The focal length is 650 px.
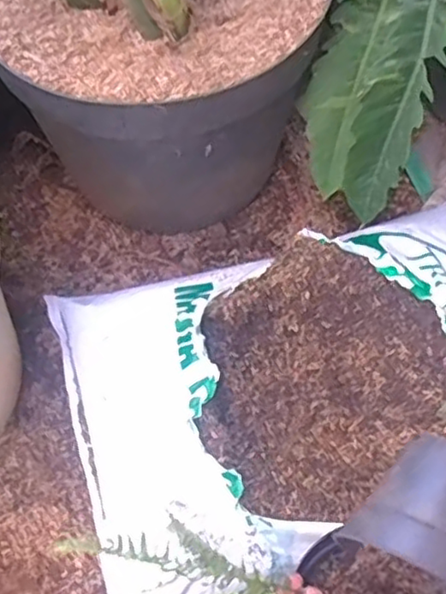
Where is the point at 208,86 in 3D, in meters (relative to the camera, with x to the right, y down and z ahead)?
(-0.012, -0.192, 0.611)

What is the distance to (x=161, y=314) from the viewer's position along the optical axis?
2.353ft

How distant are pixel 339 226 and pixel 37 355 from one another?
1.382ft

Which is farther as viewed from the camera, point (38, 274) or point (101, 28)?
point (38, 274)

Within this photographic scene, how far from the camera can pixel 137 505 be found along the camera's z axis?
63.8 centimetres

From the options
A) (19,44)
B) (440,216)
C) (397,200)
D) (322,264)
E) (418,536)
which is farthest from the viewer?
(397,200)

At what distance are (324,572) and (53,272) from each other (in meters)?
0.499

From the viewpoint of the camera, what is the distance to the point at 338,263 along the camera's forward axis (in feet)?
2.303

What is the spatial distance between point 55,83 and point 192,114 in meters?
0.129

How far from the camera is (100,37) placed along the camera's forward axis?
645mm

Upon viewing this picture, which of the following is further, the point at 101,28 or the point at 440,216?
the point at 440,216

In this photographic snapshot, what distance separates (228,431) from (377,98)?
377 millimetres

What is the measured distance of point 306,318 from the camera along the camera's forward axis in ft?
2.382

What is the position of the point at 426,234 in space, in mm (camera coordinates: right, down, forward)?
(238, -73, 753)

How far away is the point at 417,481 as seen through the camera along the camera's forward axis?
462mm

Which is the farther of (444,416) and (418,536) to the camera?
(444,416)

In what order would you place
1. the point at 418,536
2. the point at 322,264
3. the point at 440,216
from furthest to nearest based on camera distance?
the point at 440,216 > the point at 322,264 > the point at 418,536

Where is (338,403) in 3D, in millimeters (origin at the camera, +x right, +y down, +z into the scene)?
(131, 121, 723)

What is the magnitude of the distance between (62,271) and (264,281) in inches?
10.98

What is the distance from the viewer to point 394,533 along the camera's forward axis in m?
0.433

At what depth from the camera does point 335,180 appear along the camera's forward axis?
0.762 meters

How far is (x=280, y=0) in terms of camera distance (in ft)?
2.176

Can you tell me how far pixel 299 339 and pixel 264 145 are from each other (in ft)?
0.747
